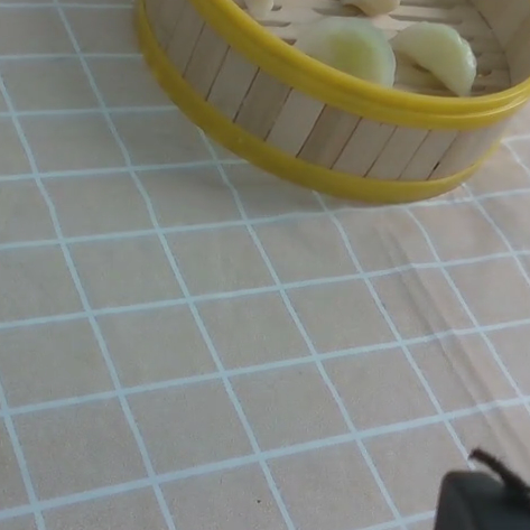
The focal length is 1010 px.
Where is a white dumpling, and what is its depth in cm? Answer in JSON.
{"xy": [427, 42], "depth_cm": 54.8}
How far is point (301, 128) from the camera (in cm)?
49.2
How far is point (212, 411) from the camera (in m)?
0.427
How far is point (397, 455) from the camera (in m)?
0.445
